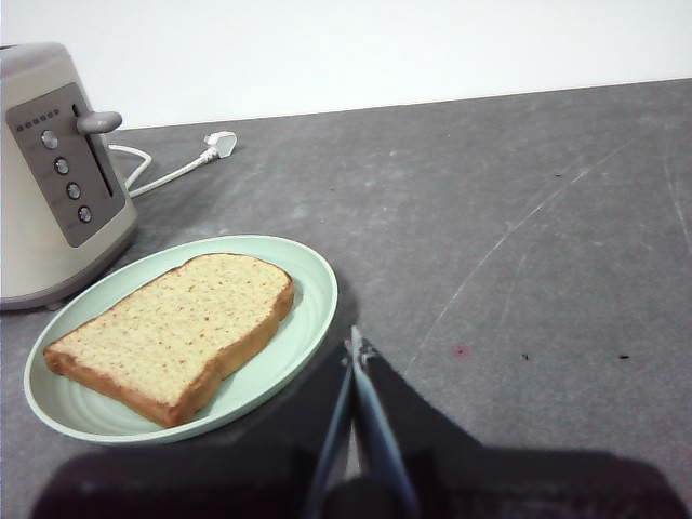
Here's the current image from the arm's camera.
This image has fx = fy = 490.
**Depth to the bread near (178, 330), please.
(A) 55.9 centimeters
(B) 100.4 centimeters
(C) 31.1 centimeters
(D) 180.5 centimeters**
C

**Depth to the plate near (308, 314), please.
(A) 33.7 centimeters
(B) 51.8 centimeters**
A

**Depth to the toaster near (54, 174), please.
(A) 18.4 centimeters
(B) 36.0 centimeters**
B

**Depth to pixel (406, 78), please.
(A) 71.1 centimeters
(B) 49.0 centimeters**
A

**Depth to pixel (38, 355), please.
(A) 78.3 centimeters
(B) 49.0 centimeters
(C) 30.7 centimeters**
C

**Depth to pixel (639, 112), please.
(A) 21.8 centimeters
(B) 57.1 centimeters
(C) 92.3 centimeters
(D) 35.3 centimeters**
B

